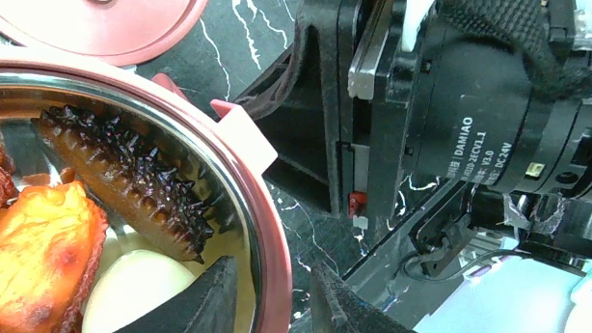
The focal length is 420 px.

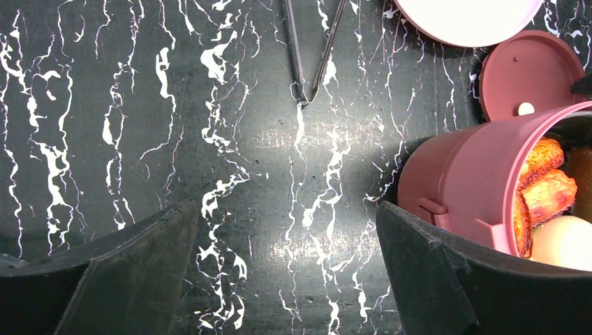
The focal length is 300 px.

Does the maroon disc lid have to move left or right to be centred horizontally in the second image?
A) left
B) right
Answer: A) left
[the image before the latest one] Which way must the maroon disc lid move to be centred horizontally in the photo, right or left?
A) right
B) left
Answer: A) right
